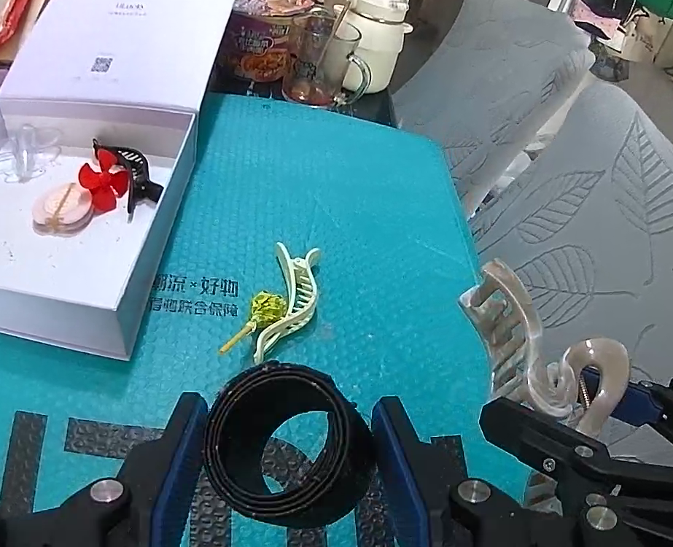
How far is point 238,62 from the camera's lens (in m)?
0.535

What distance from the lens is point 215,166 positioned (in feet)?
1.359

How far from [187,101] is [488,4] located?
0.729 m

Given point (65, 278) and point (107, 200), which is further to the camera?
point (107, 200)

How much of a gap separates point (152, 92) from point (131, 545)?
396mm

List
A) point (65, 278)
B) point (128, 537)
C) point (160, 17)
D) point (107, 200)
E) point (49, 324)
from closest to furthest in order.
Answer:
point (128, 537), point (49, 324), point (65, 278), point (107, 200), point (160, 17)

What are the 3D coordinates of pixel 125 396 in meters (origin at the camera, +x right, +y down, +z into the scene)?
(-0.135, 0.079, 0.257)

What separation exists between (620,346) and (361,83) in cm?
45.9

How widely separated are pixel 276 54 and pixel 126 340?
43.1cm

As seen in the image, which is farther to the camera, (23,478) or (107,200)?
(107,200)

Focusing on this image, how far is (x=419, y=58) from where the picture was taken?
8.902 ft

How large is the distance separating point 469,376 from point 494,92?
0.567 meters

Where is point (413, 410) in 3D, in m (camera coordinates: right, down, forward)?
(0.057, 0.098, 0.308)

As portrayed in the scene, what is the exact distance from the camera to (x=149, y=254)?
291mm

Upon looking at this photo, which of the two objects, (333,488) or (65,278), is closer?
(333,488)

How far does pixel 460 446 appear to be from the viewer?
29.7 cm

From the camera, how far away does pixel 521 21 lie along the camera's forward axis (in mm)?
708

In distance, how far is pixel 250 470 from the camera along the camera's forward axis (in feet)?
0.377

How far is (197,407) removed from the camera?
0.108 meters

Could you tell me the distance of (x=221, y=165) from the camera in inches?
16.36

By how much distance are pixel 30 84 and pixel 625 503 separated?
51.9cm

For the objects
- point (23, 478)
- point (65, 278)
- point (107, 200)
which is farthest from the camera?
point (107, 200)

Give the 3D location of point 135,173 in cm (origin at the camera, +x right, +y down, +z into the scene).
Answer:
(-17.6, -9.0, 35.9)
